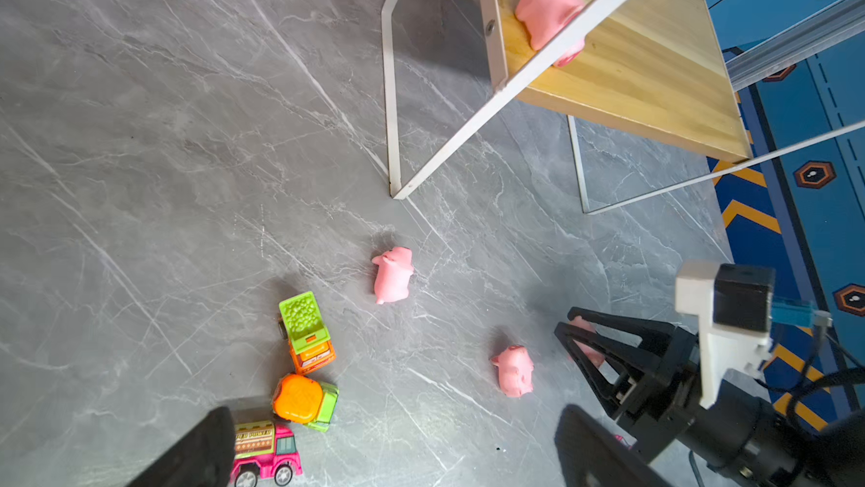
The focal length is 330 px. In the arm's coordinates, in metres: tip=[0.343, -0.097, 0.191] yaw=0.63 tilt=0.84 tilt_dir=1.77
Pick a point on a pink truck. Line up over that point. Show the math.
Pink truck: pixel (265, 441)
Where the gripper would land: (304, 376)
Error right in the picture ≈ -0.021 m
Error up in the picture ≈ -0.037 m
Picture right, in the arm's axes = (cos(yaw), sin(yaw)) = (cos(0.63), sin(0.63)) = (0.808, 0.589)
Picture up, in the arm's axes = (-sin(yaw), cos(yaw)) = (-0.589, 0.808)
Move = error right * picture right + error up * picture up = -0.021 * (0.808, 0.589) + (-0.037) * (-0.589, 0.808) = (0.005, -0.042) m
Goal = tip + move = (0.343, -0.097) + (0.005, -0.042) = (0.348, -0.139) m
Distance to move = sqrt(0.005^2 + (-0.042)^2) = 0.042 m
Lined up to begin with (within 0.02 m)? 0.042 >= 0.02, so no
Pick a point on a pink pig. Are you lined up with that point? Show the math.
Pink pig: pixel (551, 4)
Where the gripper would land: (304, 376)
Error right in the picture ≈ 0.088 m
Error up in the picture ≈ 0.181 m
Picture right, in the arm's axes = (cos(yaw), sin(yaw)) = (cos(0.63), sin(0.63)) = (0.808, 0.589)
Picture up, in the arm's axes = (-sin(yaw), cos(yaw)) = (-0.589, 0.808)
Move = error right * picture right + error up * picture up = 0.088 * (0.808, 0.589) + 0.181 * (-0.589, 0.808) = (-0.036, 0.198) m
Goal = tip + move = (0.343, -0.097) + (-0.036, 0.198) = (0.307, 0.101) m
Distance to move = sqrt((-0.036)^2 + 0.198^2) = 0.201 m
Lined up (within 0.02 m)? 0.201 >= 0.02, so no
